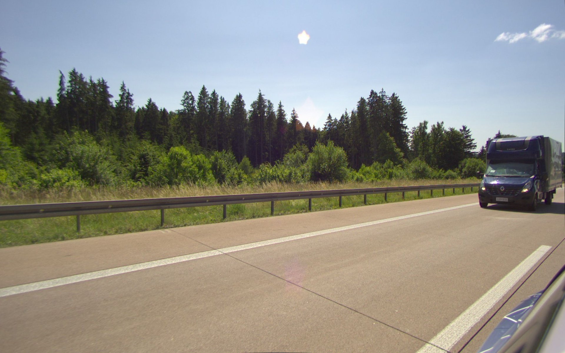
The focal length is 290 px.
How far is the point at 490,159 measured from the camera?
15.0 metres

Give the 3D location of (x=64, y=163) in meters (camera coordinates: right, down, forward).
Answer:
(-20.26, -0.86, 27.56)

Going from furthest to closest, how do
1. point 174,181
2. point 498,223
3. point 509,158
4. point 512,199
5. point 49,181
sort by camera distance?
point 174,181 → point 49,181 → point 509,158 → point 512,199 → point 498,223

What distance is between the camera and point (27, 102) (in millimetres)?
79868

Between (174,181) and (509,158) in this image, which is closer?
(509,158)

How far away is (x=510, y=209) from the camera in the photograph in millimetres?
12181

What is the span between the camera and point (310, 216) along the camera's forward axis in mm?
9801

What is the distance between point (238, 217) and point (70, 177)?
1848cm

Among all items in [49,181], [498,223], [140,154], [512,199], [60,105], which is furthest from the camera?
[60,105]

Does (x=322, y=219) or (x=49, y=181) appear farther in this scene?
(x=49, y=181)

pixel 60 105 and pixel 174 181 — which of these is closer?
pixel 174 181

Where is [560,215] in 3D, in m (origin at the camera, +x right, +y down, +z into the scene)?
(10.18, 1.49, 10.57)

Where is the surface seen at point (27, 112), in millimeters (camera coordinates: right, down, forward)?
(-68586, -16003, 79665)

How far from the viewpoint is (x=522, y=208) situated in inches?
497

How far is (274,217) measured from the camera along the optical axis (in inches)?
380

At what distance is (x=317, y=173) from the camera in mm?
37051

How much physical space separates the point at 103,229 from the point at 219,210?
11.6ft

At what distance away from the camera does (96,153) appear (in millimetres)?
24809

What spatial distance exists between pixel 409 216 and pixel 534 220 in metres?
3.73

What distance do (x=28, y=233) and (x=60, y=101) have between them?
91314mm

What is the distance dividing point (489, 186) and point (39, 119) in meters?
99.6

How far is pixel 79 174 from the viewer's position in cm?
2322

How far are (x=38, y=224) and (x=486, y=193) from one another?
16.7 m
